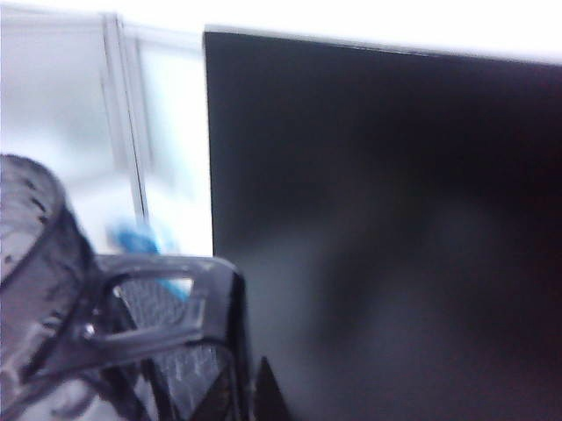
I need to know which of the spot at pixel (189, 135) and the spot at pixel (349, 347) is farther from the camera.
I think the spot at pixel (189, 135).
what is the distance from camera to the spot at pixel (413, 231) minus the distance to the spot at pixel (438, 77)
The spot at pixel (413, 231) is 1.1 inches farther back.
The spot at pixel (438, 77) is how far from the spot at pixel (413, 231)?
About 2.7 inches.
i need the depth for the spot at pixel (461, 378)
It's 7.5 inches away.
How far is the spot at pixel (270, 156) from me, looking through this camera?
It's 9.6 inches away.
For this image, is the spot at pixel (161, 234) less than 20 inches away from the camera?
no
